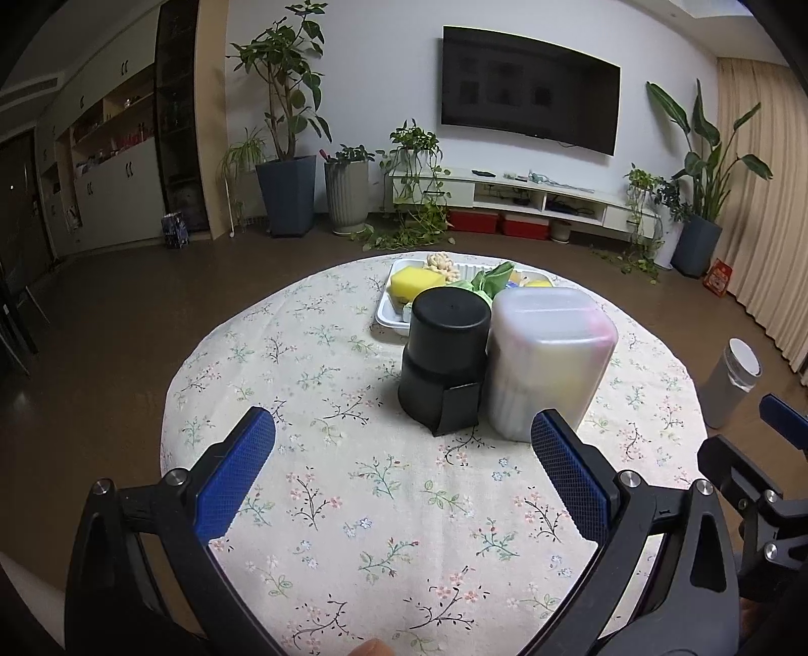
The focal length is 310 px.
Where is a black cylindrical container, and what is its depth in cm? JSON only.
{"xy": [444, 351], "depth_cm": 25.0}
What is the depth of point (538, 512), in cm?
21.0
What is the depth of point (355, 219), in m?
1.928
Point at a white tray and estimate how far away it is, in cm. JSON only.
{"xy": [388, 313], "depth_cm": 41.3}
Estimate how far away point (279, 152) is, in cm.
173.6
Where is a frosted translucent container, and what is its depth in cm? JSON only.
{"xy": [551, 342], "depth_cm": 21.4}
